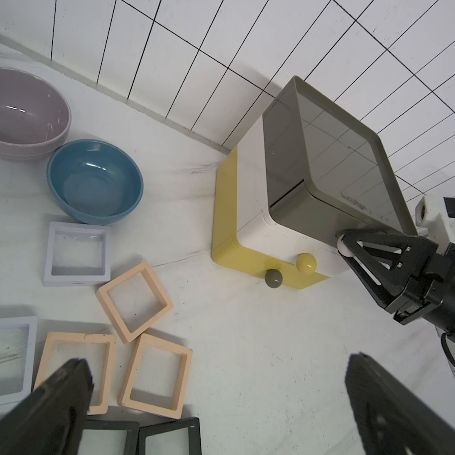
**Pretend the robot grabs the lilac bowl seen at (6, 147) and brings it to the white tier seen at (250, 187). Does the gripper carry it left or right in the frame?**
right

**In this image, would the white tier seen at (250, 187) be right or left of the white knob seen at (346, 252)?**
left

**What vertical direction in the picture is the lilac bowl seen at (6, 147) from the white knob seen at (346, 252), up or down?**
up

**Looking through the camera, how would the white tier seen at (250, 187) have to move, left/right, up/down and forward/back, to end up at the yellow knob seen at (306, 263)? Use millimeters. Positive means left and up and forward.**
-76, -101, -15

